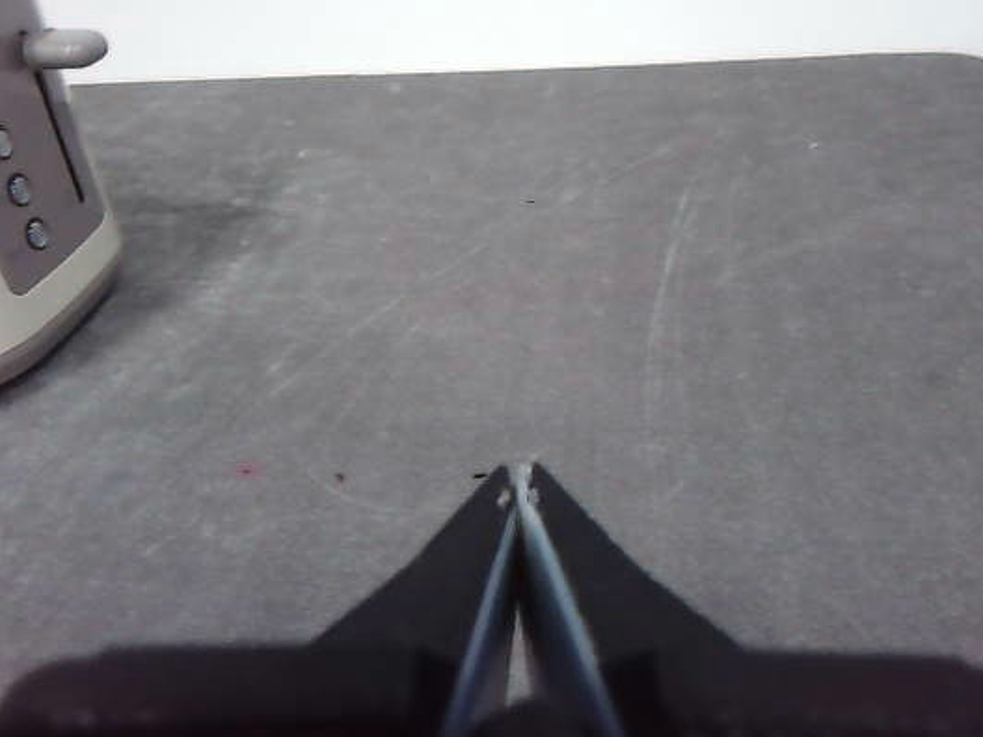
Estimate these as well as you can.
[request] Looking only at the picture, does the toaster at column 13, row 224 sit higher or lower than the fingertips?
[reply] Higher.
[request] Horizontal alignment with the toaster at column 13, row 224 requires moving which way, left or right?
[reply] Left.
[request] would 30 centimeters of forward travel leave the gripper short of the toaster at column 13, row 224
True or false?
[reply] False.
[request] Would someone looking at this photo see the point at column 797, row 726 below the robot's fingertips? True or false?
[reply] True.
